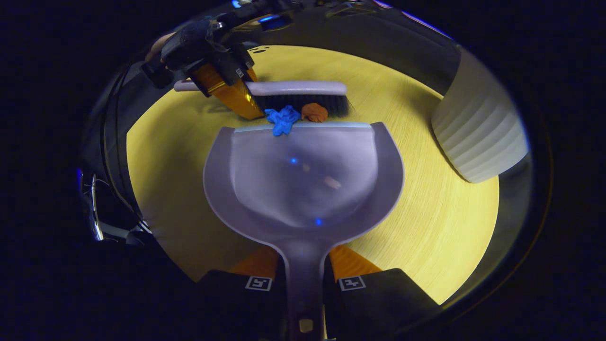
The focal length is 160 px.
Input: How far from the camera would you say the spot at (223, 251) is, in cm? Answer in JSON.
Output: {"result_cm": 14.1}
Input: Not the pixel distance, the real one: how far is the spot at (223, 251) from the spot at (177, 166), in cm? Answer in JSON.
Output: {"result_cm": 17.8}
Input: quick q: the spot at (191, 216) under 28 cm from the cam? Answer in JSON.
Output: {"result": true}
